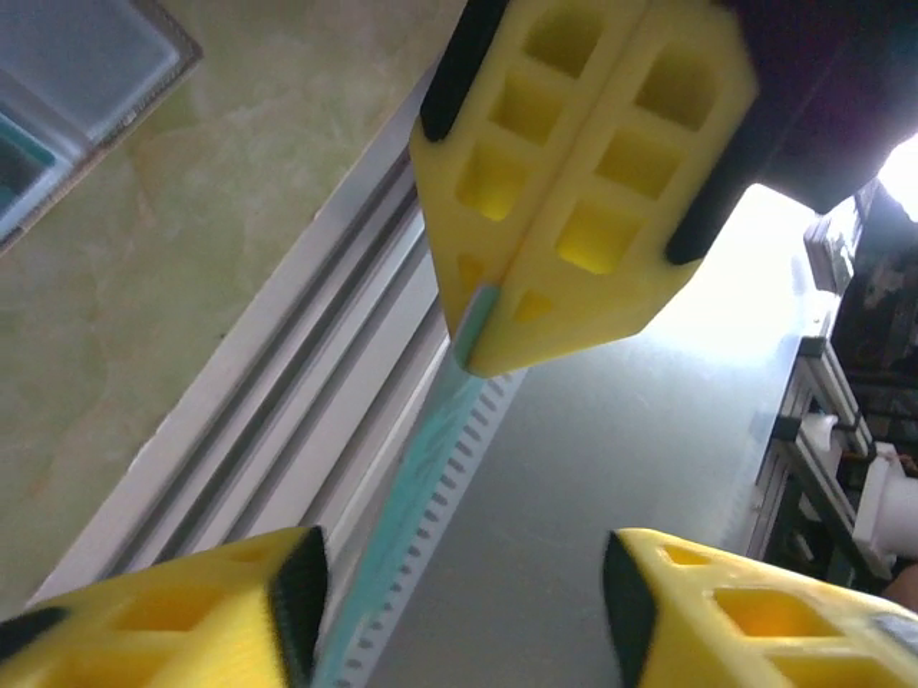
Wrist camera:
**tcp to the teal credit card along the approach axis, how far**
1.2 centimeters

**alignment move for the teal credit card?**
0.2 centimeters left; 1.9 centimeters up

